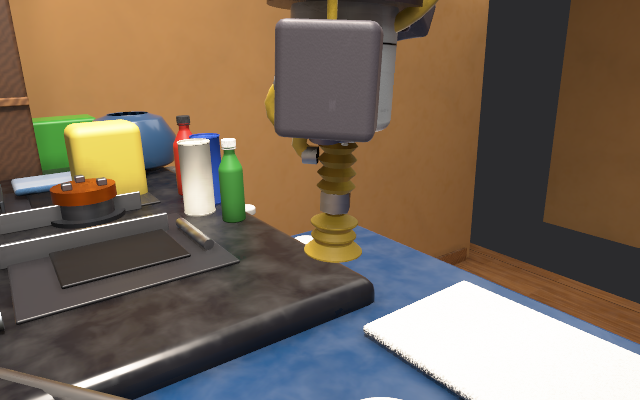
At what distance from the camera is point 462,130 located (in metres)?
2.576

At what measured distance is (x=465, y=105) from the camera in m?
2.543

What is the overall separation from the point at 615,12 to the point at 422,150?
62.68 inches

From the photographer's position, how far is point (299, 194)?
6.693 feet

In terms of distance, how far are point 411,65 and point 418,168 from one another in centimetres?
52.5

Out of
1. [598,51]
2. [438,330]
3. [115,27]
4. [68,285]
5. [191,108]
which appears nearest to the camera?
[438,330]

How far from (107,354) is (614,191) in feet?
10.966

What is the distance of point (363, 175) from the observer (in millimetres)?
2231

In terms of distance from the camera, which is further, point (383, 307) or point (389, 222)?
point (389, 222)

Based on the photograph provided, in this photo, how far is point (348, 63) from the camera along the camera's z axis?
13.8 centimetres

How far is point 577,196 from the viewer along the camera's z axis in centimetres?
323.0

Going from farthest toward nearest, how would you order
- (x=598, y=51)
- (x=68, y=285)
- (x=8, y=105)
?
(x=598, y=51) > (x=8, y=105) > (x=68, y=285)

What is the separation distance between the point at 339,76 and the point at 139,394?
15.65 inches

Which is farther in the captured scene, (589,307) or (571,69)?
(571,69)

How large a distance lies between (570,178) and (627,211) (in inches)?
16.14

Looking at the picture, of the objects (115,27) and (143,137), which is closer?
(143,137)

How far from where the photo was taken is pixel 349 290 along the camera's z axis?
1.851 ft

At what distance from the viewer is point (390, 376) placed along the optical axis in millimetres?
449

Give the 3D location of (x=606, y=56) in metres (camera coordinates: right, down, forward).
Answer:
(1.791, -0.897, 2.922)

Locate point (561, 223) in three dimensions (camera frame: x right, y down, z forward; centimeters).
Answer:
(173.6, 16.9, 336.0)

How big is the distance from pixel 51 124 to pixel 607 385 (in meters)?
1.314

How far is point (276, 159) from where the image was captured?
1932 millimetres

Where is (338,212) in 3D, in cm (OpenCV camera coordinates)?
(0.8, 0.5, 19.0)
